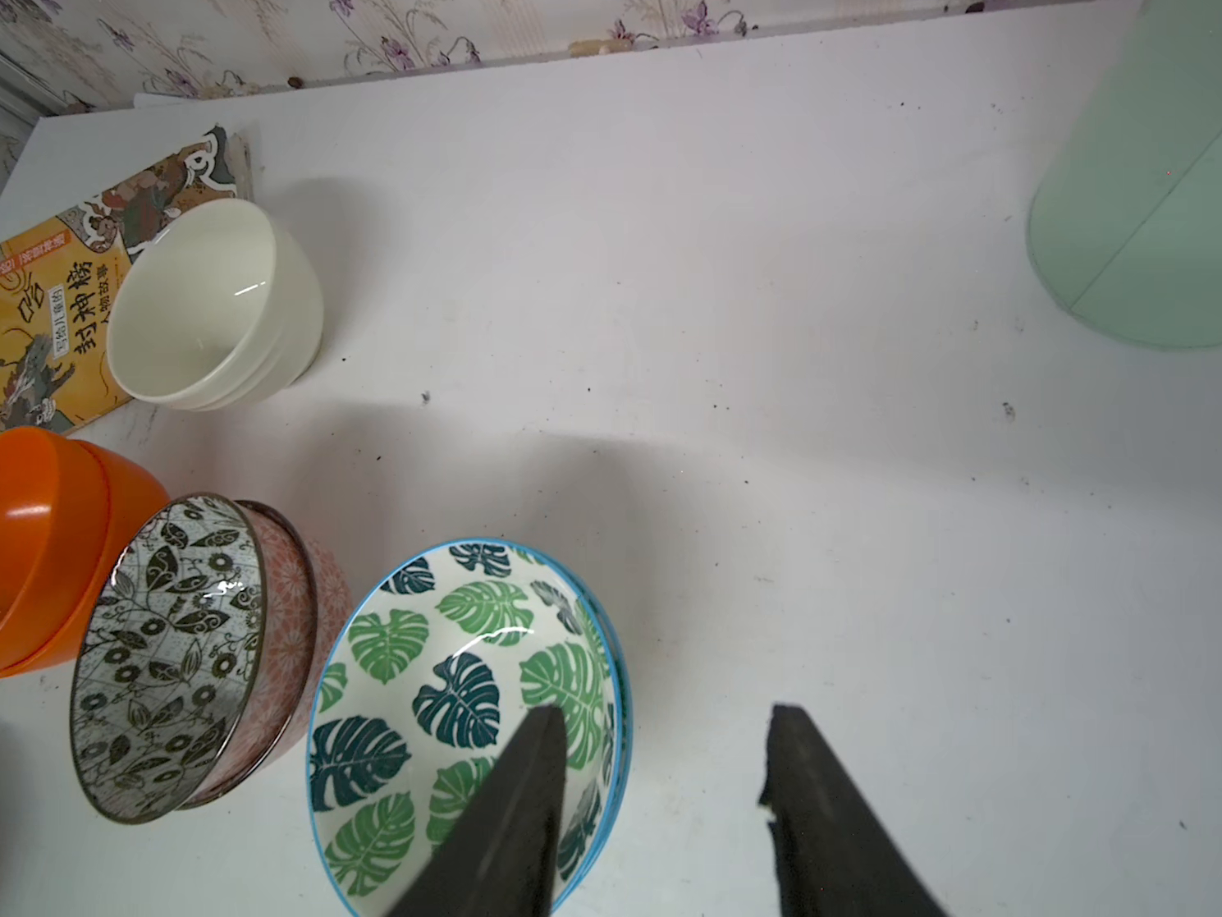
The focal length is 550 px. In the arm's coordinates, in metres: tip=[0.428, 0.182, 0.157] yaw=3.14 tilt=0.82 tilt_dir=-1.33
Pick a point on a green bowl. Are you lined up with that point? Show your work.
Green bowl: at (458, 699)
Spot straight below the gripper: (745, 671)
Error right in the image: about -0.121 m
Error up in the image: about -0.013 m
Image right, in the arm's axes = (cos(yaw), sin(yaw)) = (cos(3.14), sin(3.14)) = (-1.000, 0.002)
Image up, in the arm's axes = (-sin(yaw), cos(yaw)) = (-0.002, -1.000)
Move = error right * image right + error up * image up = -0.121 * (-1.000, 0.002) + (-0.013) * (-0.002, -1.000) = (0.121, 0.013) m
Target = tip + move = (0.428, 0.182) + (0.121, 0.013) = (0.549, 0.195) m
Length of the move = sqrt(0.121^2 + 0.013^2) = 0.122 m
Lined up (within 0.02 m)? 0.122 >= 0.02, so no
